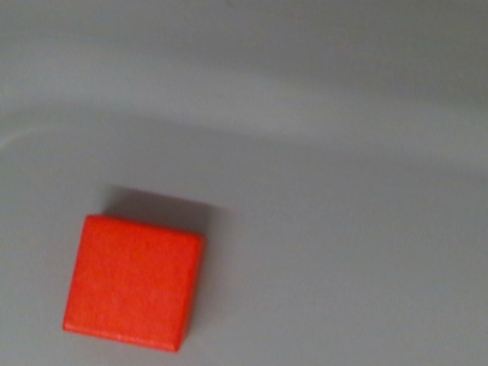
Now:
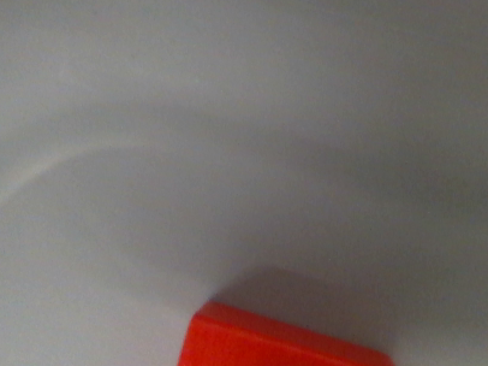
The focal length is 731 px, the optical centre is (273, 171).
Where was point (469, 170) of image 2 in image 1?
[237, 127]
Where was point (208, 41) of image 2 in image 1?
[83, 68]
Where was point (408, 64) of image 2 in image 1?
[197, 71]
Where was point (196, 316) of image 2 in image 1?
[86, 217]
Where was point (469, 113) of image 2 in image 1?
[234, 95]
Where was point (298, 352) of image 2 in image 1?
[142, 230]
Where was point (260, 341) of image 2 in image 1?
[120, 226]
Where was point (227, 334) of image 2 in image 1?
[103, 224]
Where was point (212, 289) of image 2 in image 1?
[100, 208]
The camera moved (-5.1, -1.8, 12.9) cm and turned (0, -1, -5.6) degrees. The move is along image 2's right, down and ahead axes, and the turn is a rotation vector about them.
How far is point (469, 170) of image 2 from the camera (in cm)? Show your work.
Same point in image 1: (237, 127)
Lens distortion: small
Corrected for the turn = (237, 127) rotated by (0, 1, 5.6) degrees = (254, 124)
Parallax in x = 254 - 469 = -215 px
Pixels from centre = 254 - 273 = -19 px
Depth = (focal length × move right - pixels from centre × move ahead) / parallax = (731 × (-5.1) - (-19) × 12.9) / (-215) = (-3728.1 - (-245.1)) / (-215) = -3483 / (-215) = 16.2 cm
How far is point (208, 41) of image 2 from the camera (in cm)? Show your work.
Same point in image 1: (83, 68)
Lens distortion: small
Corrected for the turn = (83, 68) rotated by (0, 1, 5.6) degrees = (107, 51)
Parallax in x = 107 - 208 = -101 px
Pixels from centre = 107 - 273 = -166 px
Depth = (focal length × move right - pixels from centre × move ahead) / parallax = (731 × (-5.1) - (-166) × 12.9) / (-101) = (-3728.1 - (-2141.4)) / (-101) = -1586.7 / (-101) = 15.7 cm
